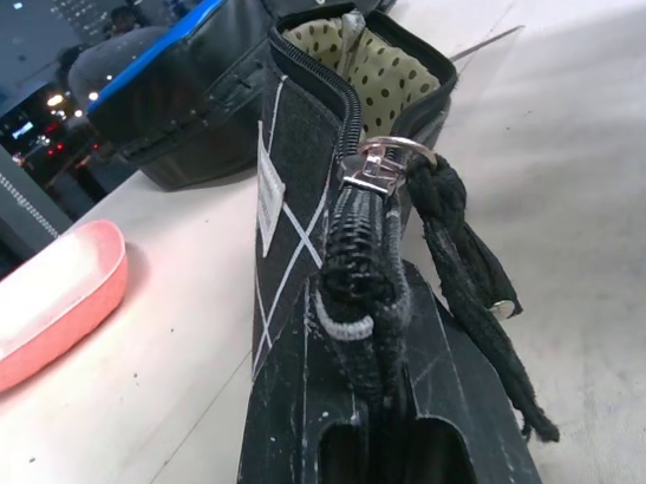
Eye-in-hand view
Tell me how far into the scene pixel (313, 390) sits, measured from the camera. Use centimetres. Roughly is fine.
6

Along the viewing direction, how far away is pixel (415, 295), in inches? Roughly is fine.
3

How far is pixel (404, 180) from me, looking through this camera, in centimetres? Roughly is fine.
9

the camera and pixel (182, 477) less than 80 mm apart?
no

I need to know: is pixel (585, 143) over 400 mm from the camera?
no

